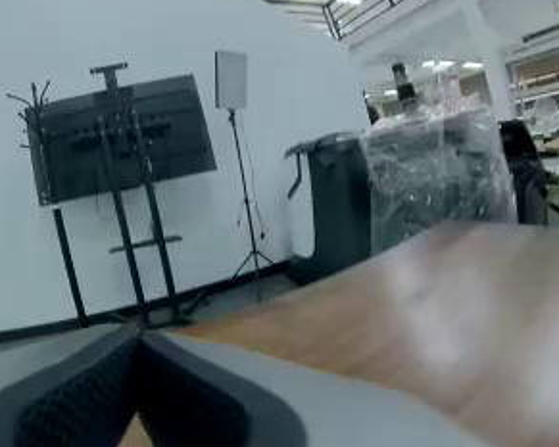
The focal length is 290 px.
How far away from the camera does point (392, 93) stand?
23.062 feet

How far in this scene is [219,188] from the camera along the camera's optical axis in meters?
2.189

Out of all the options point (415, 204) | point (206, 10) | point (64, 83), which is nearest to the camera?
point (415, 204)

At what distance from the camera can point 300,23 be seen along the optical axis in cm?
257.2

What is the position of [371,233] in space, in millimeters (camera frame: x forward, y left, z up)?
(1602, -472, -52)

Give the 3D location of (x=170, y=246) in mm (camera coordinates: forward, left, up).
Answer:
(2018, 770, -181)

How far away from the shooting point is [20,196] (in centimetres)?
140.6

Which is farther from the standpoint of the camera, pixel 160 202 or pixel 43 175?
pixel 160 202

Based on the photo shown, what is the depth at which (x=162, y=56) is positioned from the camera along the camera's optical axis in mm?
1855

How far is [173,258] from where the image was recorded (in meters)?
2.044

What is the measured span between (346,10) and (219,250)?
17.644 ft

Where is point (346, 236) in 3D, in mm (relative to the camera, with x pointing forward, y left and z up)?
(1945, -417, -84)

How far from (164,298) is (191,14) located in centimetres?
228.4

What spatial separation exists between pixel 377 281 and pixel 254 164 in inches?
73.88

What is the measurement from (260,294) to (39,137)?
1.718 metres

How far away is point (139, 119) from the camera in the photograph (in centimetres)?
153.4

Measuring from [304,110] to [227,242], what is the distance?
4.424 ft

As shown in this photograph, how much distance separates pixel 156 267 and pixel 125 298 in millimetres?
324

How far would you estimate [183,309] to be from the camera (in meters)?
1.908

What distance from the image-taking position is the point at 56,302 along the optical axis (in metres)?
1.626

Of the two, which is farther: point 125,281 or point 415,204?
point 125,281

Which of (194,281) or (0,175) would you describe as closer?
(0,175)

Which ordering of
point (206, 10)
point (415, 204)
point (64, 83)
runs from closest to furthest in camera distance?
point (415, 204), point (64, 83), point (206, 10)
